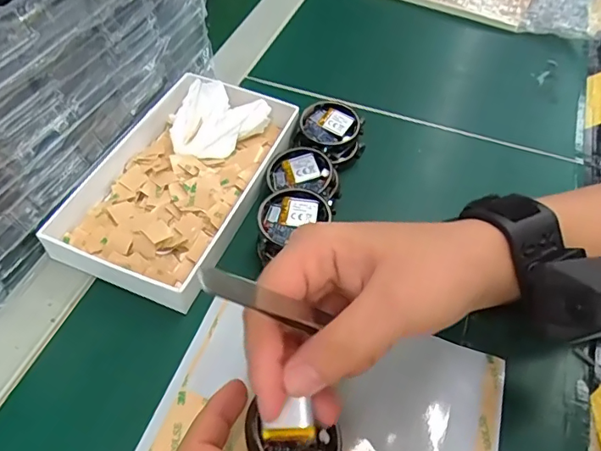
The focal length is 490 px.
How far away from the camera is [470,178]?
1.269 ft

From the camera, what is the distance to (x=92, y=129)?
32.8 cm

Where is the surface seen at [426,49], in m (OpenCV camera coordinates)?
(0.122, -0.170, 0.478)

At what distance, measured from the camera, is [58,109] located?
296 mm

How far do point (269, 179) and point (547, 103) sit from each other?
0.268 metres

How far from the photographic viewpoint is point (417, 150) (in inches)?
15.09

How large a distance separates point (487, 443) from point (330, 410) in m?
0.097

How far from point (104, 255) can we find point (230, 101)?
15.2 cm

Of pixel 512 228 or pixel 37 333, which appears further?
pixel 37 333

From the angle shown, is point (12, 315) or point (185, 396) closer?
point (185, 396)

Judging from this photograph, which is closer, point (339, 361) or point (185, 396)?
point (339, 361)

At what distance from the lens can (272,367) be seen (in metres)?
0.193

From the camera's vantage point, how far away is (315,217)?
12.01 inches

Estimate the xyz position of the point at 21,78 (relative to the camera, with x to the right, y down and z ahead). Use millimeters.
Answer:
(-150, -79, 266)

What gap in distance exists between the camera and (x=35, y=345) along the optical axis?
0.916ft

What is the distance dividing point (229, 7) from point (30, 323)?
1.440 feet

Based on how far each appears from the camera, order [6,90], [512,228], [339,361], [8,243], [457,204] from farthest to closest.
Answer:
[457,204]
[8,243]
[6,90]
[512,228]
[339,361]

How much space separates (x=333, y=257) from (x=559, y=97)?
0.336 m

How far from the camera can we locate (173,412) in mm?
257

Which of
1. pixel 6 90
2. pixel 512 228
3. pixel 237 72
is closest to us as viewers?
pixel 512 228

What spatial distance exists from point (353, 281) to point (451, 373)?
0.361 ft

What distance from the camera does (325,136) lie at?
0.367 m

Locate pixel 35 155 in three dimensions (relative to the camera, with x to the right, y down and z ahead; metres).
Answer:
(-0.154, -0.041, 0.286)
